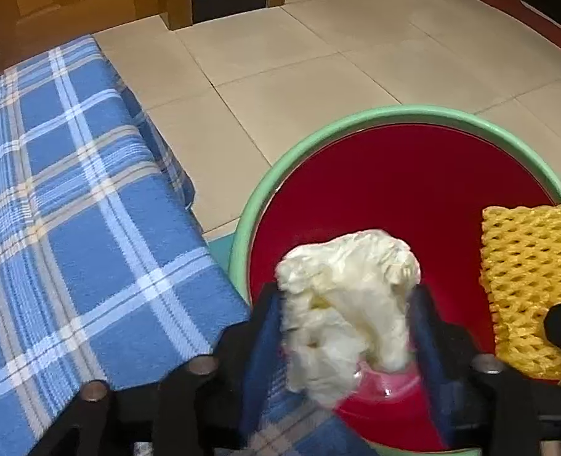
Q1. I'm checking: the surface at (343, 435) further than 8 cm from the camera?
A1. yes

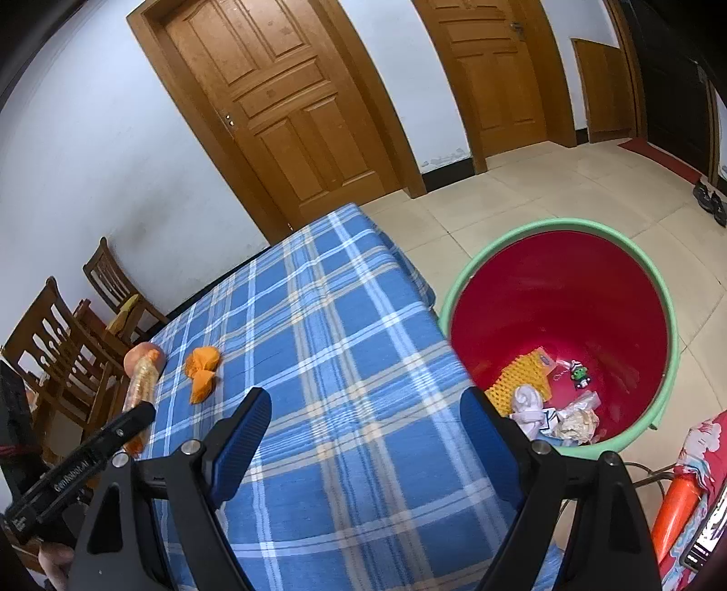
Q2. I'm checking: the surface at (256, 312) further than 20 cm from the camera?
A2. yes

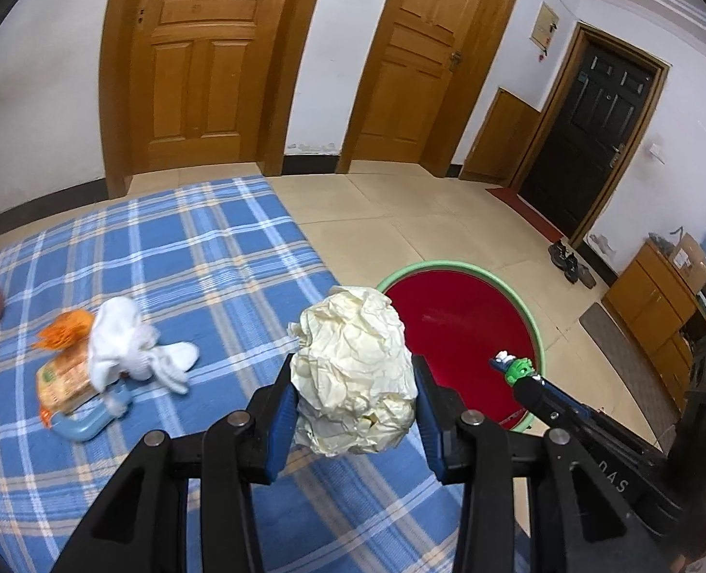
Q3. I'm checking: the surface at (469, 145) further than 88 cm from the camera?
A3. yes

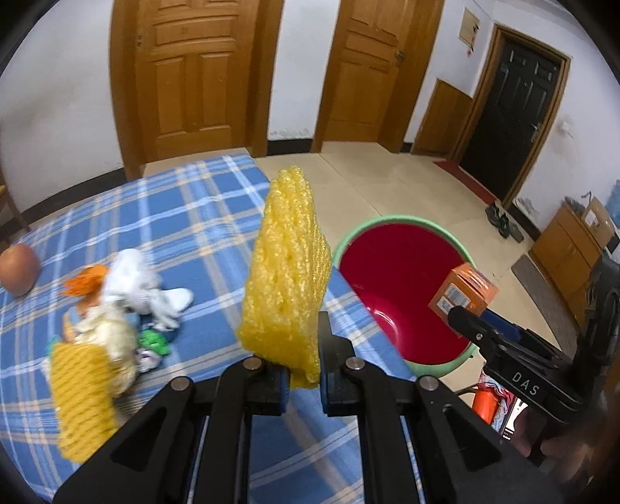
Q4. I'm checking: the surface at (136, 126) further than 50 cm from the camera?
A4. yes

